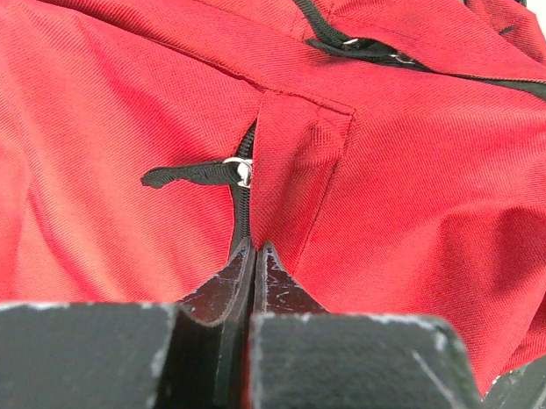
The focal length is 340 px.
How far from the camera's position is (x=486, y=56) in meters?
0.167

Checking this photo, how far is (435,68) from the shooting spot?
0.170 meters

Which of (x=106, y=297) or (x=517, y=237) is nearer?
(x=517, y=237)

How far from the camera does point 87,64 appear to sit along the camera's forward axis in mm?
154

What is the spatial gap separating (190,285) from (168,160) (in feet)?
0.219

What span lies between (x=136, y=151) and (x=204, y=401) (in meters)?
0.131

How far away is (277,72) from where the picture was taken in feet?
0.533

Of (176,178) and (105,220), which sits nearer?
(176,178)

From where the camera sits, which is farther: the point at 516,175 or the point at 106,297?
the point at 106,297

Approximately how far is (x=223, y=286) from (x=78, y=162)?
12.1cm

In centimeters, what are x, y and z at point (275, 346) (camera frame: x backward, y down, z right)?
(-3.1, 1.3, 0.0)

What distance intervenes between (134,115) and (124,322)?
0.139 metres

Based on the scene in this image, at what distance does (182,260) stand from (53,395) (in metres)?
0.148

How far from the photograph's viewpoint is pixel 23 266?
0.648 ft

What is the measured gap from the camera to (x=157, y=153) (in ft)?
0.510

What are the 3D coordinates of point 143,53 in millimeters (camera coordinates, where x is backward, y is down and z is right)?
(-155, -68, -59)

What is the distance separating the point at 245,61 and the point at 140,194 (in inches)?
3.17

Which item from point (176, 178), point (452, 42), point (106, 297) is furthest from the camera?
point (106, 297)

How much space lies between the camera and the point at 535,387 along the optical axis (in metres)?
0.305

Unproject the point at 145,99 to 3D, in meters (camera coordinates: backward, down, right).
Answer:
(-0.150, -0.046, -0.056)

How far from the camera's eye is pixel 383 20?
0.177m

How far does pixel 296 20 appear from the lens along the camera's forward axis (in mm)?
173

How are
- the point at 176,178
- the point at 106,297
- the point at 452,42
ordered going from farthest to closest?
the point at 106,297
the point at 452,42
the point at 176,178
